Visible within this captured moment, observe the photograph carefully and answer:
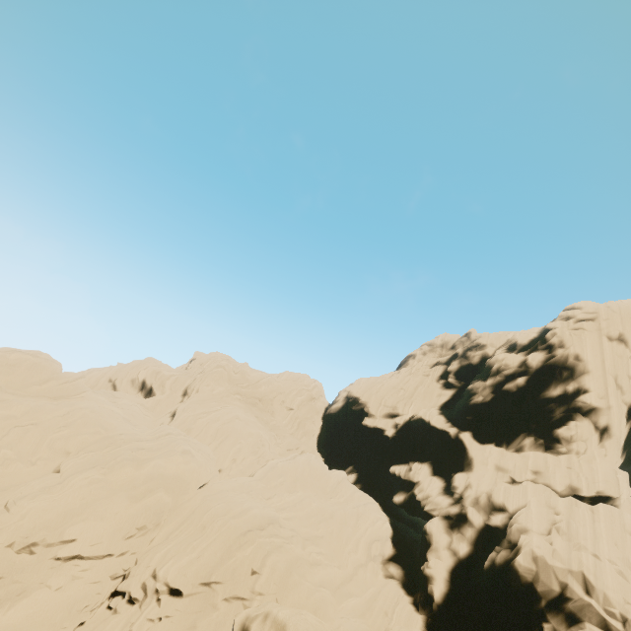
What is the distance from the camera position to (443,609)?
22.9m

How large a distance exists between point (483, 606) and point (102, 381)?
160 ft

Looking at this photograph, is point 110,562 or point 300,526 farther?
point 300,526

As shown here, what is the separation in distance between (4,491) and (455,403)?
4141 cm

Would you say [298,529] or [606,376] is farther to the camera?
[606,376]

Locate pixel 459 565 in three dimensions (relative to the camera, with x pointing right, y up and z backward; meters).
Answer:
(11.01, -19.05, -24.05)

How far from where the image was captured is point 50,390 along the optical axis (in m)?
27.3

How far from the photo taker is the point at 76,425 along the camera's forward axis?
24.6m

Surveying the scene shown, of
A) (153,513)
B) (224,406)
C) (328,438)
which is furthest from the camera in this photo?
(328,438)

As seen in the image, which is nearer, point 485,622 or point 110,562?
point 110,562

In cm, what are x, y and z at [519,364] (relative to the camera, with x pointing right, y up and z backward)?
(2087, -500, -3234)

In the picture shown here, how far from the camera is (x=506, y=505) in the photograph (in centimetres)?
2436

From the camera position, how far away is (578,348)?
2883cm

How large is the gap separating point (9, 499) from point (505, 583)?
1263 inches

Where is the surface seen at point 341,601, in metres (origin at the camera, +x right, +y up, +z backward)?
(1.96, -21.52, -23.70)

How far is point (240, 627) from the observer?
21.1 feet

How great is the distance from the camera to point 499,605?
21438 millimetres

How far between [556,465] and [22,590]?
1447 inches

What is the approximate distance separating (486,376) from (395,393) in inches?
527

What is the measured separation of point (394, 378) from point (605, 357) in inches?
1044

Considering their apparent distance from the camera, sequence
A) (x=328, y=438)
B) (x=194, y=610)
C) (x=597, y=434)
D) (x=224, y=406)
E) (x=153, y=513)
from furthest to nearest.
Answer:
(x=328, y=438) > (x=224, y=406) > (x=597, y=434) > (x=153, y=513) > (x=194, y=610)

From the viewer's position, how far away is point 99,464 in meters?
22.0

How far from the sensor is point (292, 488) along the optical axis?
101 feet
